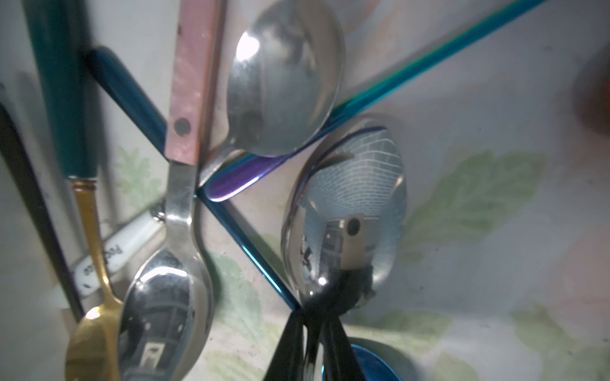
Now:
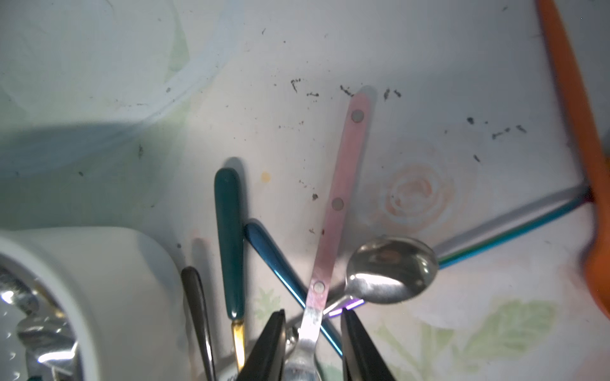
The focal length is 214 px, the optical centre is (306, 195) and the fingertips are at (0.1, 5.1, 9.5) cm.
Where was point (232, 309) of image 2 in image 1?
[69, 167]
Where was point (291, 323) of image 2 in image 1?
[163, 195]
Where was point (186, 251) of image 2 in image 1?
[13, 95]
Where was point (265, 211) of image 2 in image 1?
[116, 34]
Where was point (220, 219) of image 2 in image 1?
[33, 35]
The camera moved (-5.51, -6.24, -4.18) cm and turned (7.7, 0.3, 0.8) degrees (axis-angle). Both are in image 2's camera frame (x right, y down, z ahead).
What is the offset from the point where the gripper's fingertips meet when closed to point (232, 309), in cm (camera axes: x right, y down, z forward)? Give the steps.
Match in image 1: (69, 167)
Lens distortion: small
With the camera's turn undone = (69, 167) rotated by (-7.7, -0.3, -0.8) degrees = (68, 199)
Parallax in x = 68 − 232 = -164 px
Pixels from centre = 68 − 306 = -238 px
Depth = (focal length × move right − pixels from centre × move ahead) ÷ parallax = (214 × (-5.51) − (-238) × (-4.18)) ÷ (-164) = (-1179.14 − 994.84) ÷ (-164) = -2173.98 ÷ (-164) = 13.3 cm
Right of the camera ≈ -4.6 cm
Down from the camera ≈ 6.6 cm
Offset = (right, down, depth) − fingertips = (-4.6, 6.6, 13.3) − (0.1, 5.1, 9.5) = (-4.7, 1.5, 3.8) cm
Between the fingers? no
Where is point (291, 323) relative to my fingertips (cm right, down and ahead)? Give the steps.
Match in image 1: (163, 195)
Lens distortion: small
With the camera's turn undone = (163, 195) rotated by (-7.7, -0.3, -0.8) degrees = (160, 226)
Parallax in x = 160 − 291 = -131 px
Pixels from centre = 160 − 306 = -146 px
Depth = (focal length × move right − pixels from centre × move ahead) ÷ parallax = (214 × (-5.51) − (-146) × (-4.18)) ÷ (-131) = (-1179.14 − 610.28) ÷ (-131) = -1789.42 ÷ (-131) = 13.7 cm
Right of the camera ≈ -1.0 cm
Down from the camera ≈ 7.6 cm
Offset = (right, down, depth) − fingertips = (-1.0, 7.6, 13.7) − (0.1, 5.1, 9.5) = (-1.1, 2.5, 4.2) cm
Between the fingers? no
